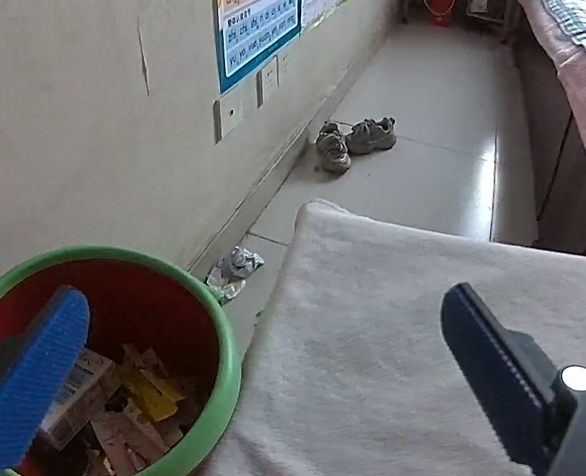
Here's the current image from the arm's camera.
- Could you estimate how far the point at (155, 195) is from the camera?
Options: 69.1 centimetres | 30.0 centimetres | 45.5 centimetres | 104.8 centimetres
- 69.1 centimetres
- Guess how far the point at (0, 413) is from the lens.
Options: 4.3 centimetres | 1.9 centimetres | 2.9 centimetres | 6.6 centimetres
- 6.6 centimetres
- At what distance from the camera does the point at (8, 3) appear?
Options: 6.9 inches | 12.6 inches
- 12.6 inches
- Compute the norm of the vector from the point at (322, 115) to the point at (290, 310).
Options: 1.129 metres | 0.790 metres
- 1.129 metres
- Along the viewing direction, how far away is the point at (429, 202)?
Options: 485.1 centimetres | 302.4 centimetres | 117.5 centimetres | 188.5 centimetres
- 117.5 centimetres
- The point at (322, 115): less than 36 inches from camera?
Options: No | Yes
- No
